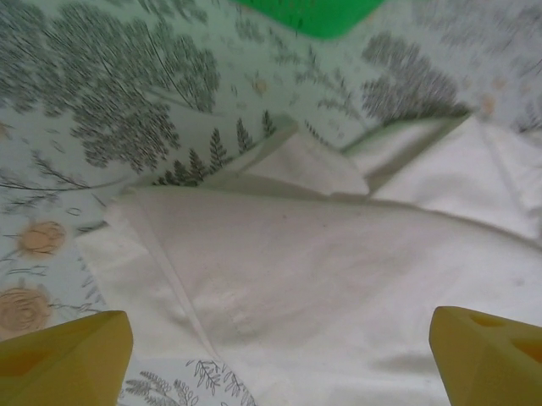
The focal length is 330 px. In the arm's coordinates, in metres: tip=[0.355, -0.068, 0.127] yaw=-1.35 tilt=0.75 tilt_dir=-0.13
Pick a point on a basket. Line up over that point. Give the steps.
Basket: pixel (323, 19)
Spot straight below the gripper: (224, 305)
Offset right in the picture: about 0.056 m
Offset up in the picture: about 0.180 m
Picture right, in the arm's axes = (cos(yaw), sin(yaw)) = (cos(-1.35), sin(-1.35)) = (0.219, -0.976)
Picture up, in the arm's axes = (-sin(yaw), cos(yaw)) = (0.976, 0.219)
Move = offset right * picture right + offset up * picture up = 0.056 * (0.219, -0.976) + 0.180 * (0.976, 0.219) = (0.188, -0.015) m
Target = tip + move = (0.355, -0.068) + (0.188, -0.015) = (0.543, -0.083) m
Length of the move = sqrt(0.188^2 + (-0.015)^2) = 0.189 m
Lined up to begin with (within 0.02 m)? 0.189 >= 0.02, so no
